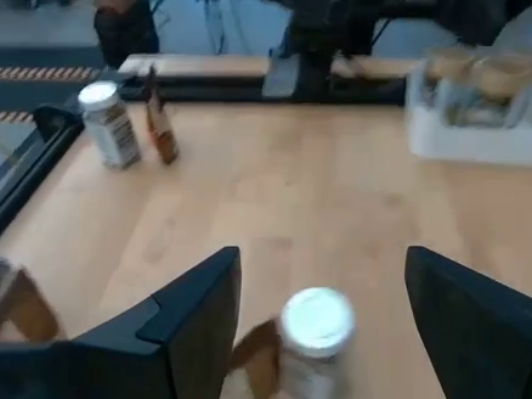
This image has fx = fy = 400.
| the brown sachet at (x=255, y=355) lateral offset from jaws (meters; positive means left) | +0.029 |
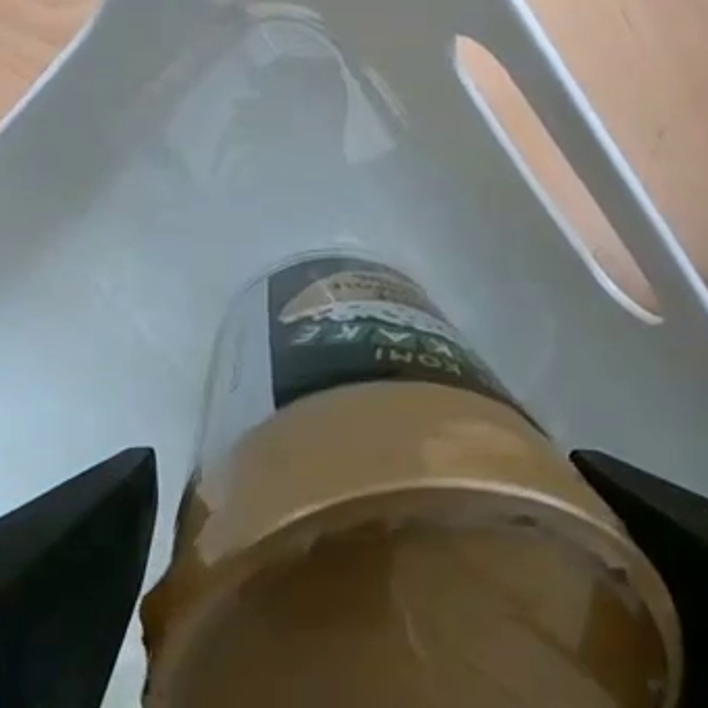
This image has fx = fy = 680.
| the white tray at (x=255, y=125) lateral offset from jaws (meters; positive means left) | +0.021 |
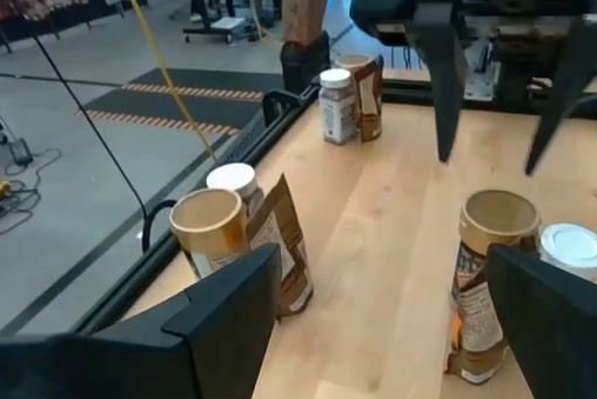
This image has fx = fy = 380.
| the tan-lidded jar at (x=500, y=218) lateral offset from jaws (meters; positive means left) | -0.104 |
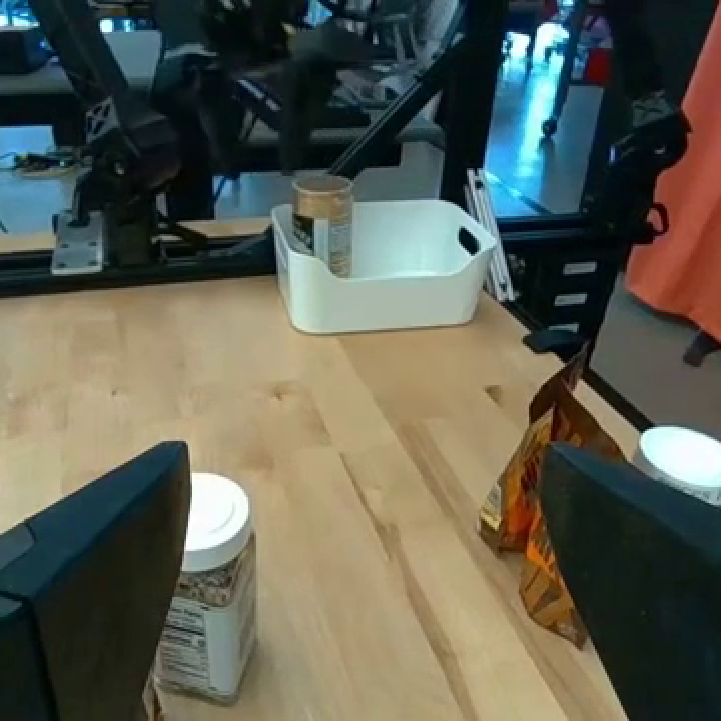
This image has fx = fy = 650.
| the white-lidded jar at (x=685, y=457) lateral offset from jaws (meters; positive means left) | -0.167 |
